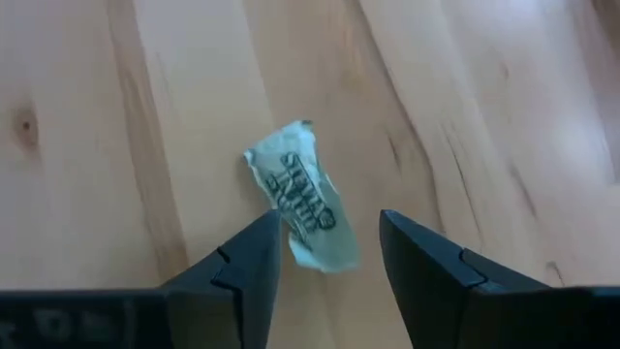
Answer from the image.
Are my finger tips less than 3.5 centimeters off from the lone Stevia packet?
Yes.
